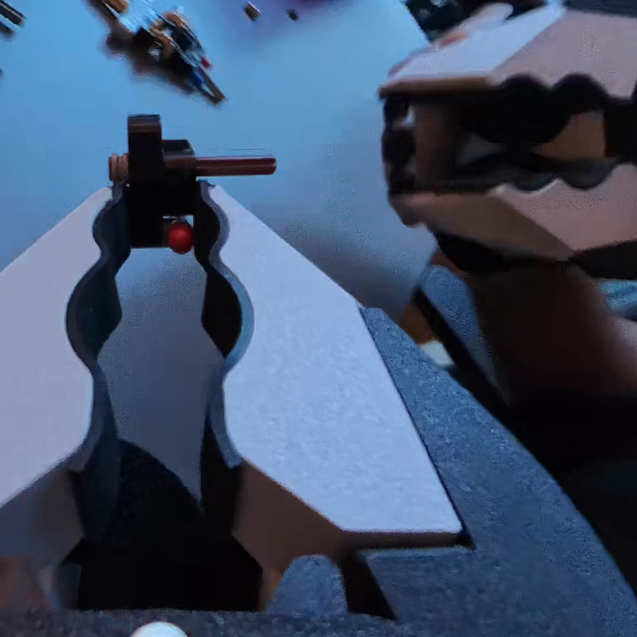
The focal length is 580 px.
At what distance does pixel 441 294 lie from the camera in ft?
1.754

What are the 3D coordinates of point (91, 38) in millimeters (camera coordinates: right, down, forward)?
(-92, -116, 216)

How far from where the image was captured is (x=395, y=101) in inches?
6.08

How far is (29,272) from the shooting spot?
0.308 ft

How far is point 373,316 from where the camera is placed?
101mm

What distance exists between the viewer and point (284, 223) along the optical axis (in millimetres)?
284

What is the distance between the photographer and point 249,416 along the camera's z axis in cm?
7.9

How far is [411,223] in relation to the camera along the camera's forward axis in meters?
0.229

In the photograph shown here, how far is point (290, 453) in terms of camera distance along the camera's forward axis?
76 millimetres

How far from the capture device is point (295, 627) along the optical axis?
2.22 inches

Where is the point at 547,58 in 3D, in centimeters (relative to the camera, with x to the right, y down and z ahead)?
(6.0, -7.2, 17.3)

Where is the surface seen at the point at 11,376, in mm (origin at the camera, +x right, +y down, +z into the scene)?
(-43, 8, 76)
